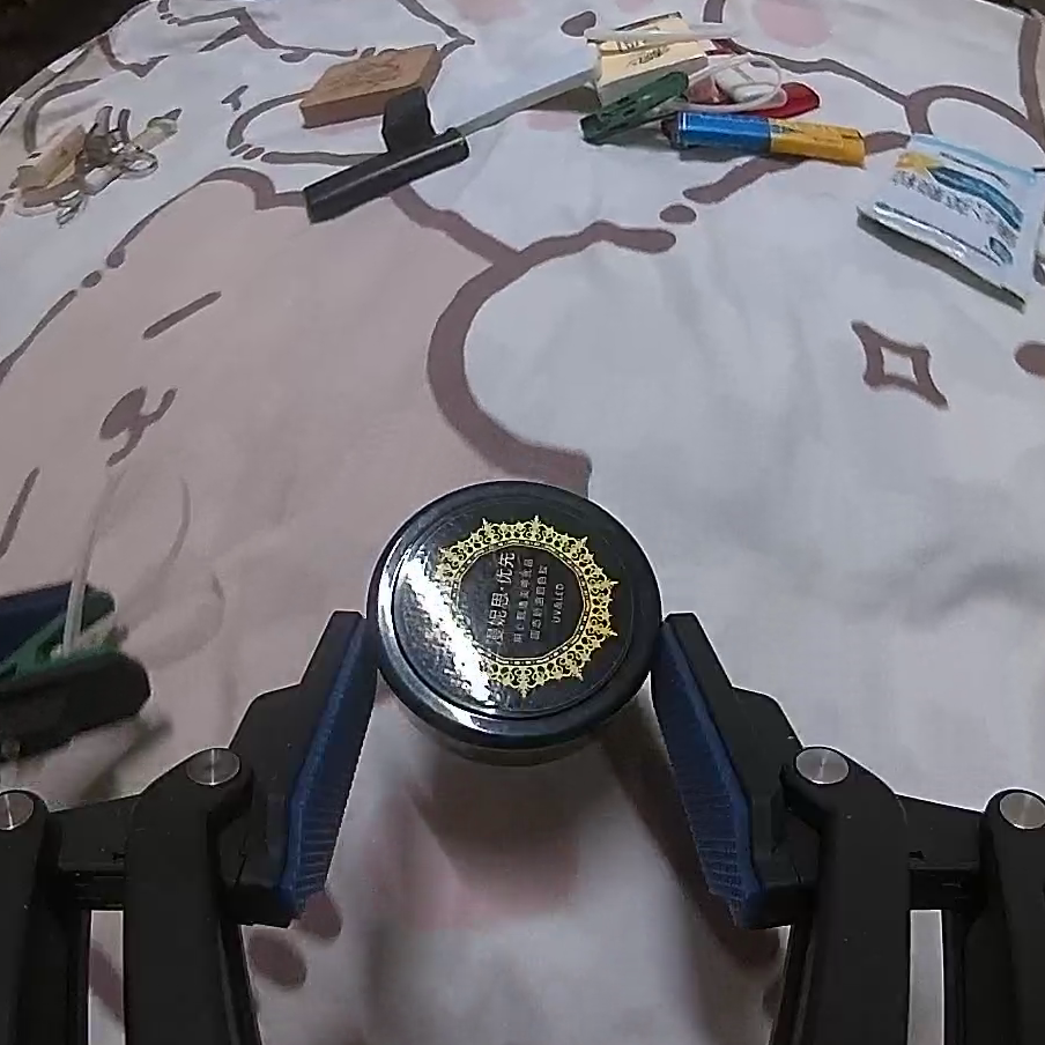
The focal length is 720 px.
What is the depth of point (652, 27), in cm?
31.1
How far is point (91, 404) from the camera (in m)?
0.24
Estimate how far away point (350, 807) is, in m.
0.14
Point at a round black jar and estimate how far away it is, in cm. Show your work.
Location: (512, 613)
Endpoints: (427, 505), (598, 725)
Apparent span = √((598 − 427)² + (725 − 505)²) = 279 px
Real span ≈ 4.6 cm
Distance from the camera = focal length × real span / apparent span = 720 × 4.6 / 279 = 11.9 cm
